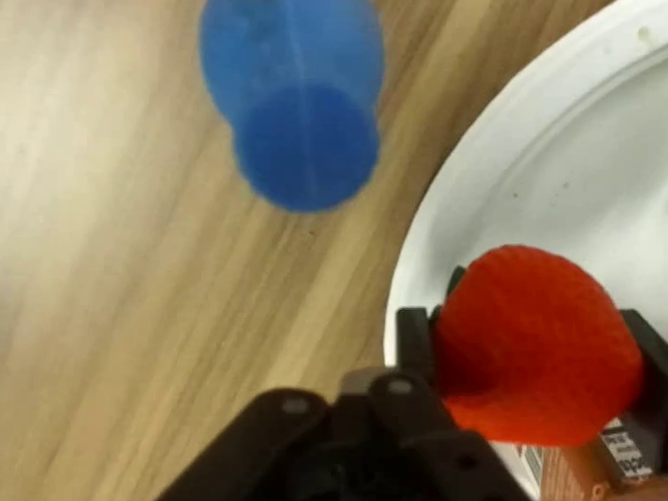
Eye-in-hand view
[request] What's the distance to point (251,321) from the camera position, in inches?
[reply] about 8.6 in
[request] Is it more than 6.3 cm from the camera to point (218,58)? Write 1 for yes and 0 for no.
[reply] 1
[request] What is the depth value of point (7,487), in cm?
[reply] about 24.1 cm
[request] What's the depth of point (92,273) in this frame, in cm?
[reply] about 20.7 cm
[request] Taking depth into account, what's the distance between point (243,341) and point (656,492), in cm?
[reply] about 12.6 cm
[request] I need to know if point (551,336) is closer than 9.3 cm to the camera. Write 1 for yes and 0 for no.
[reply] 0
